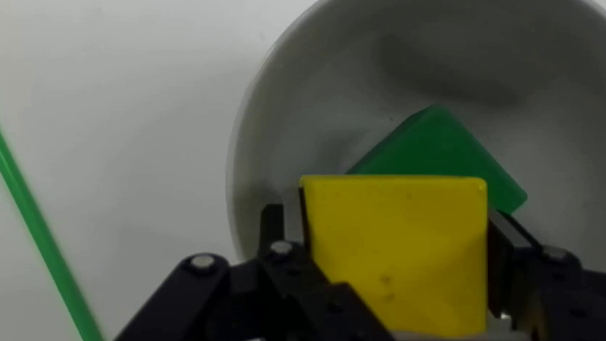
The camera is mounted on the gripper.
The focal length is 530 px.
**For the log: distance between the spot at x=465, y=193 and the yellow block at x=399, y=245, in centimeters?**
Approximately 2.4 centimeters.

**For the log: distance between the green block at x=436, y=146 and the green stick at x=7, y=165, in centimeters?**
Approximately 20.8 centimeters.

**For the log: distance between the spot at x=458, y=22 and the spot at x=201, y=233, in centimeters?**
Approximately 15.4 centimeters.

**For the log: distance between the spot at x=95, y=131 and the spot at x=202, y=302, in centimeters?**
Approximately 18.8 centimeters.

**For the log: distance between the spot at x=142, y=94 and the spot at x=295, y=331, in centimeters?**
Approximately 19.2 centimeters.

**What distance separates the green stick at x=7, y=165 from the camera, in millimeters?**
Roughly 265 millimeters from the viewpoint.

